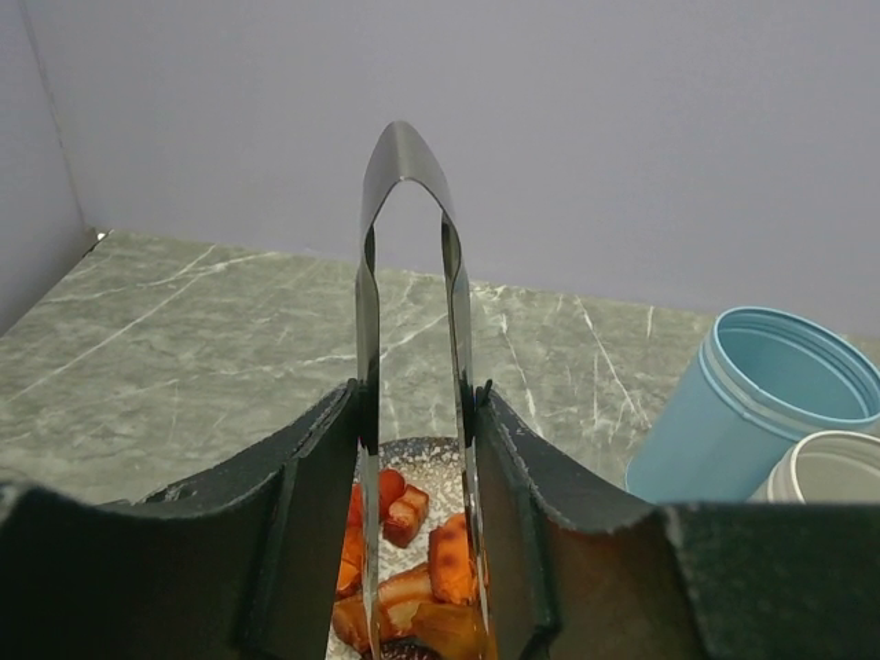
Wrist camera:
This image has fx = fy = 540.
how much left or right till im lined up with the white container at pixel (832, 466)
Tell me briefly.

Roughly 23 centimetres to the right.

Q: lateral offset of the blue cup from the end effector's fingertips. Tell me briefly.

25 centimetres to the right, more or less.

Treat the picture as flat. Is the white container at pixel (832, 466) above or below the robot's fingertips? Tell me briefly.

In the picture, the white container at pixel (832, 466) is below the robot's fingertips.

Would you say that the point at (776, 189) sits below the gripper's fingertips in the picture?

Nope.

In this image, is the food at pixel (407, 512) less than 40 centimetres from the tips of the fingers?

yep

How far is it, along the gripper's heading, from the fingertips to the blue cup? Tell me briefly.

Something like 15 centimetres.

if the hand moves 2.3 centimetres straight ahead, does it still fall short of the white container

yep

